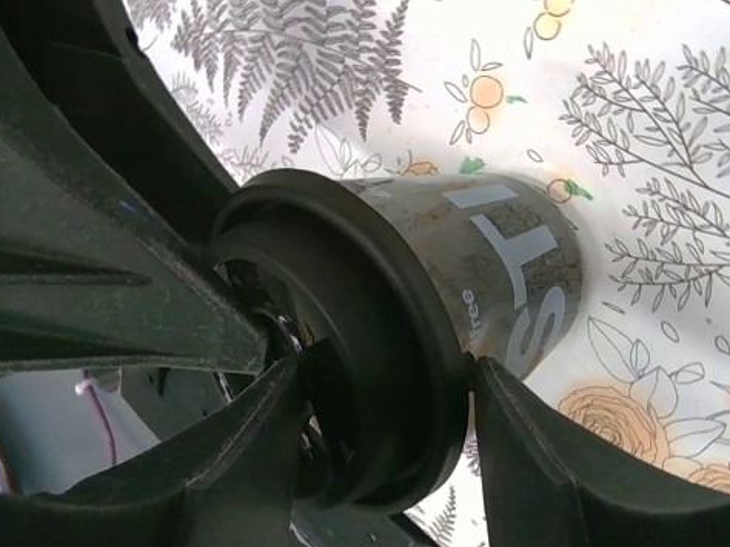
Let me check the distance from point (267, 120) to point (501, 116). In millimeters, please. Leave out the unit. 125
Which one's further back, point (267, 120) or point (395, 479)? point (267, 120)
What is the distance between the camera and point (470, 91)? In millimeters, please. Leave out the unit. 214
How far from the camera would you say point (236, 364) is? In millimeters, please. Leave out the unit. 154
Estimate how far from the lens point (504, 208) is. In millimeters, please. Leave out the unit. 175
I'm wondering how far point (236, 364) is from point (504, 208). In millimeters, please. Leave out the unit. 86
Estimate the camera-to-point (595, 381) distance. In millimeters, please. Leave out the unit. 207
